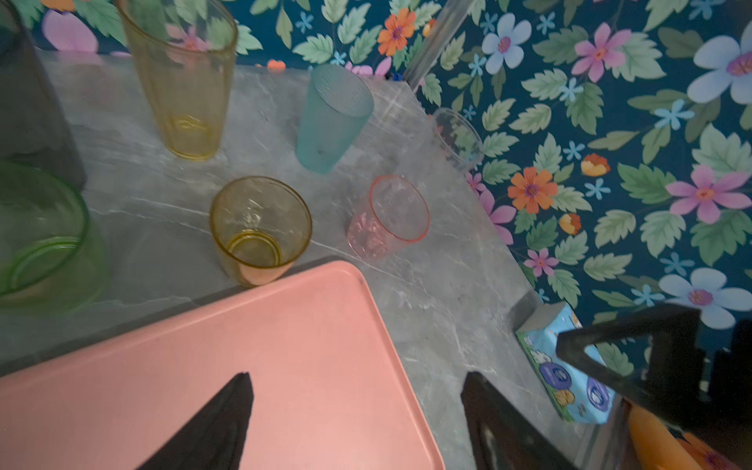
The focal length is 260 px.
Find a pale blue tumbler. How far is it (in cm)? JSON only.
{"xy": [325, 114], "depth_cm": 29.8}
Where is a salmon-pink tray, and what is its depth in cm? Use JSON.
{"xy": [92, 408], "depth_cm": 19.8}
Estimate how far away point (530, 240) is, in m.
0.56
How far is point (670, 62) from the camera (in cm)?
35.8
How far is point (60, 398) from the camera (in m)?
0.19
